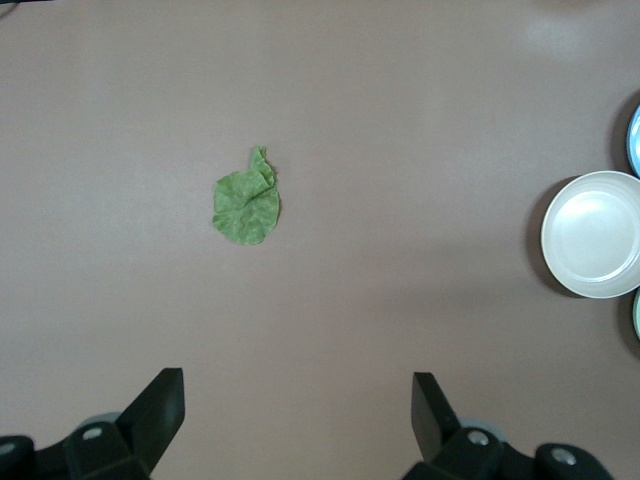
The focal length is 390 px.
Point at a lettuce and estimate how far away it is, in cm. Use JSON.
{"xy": [247, 200], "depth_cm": 59.2}
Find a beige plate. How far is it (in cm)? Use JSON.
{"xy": [592, 233], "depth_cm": 60.7}
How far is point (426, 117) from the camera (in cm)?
60.1
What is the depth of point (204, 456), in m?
0.631
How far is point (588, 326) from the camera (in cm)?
62.8
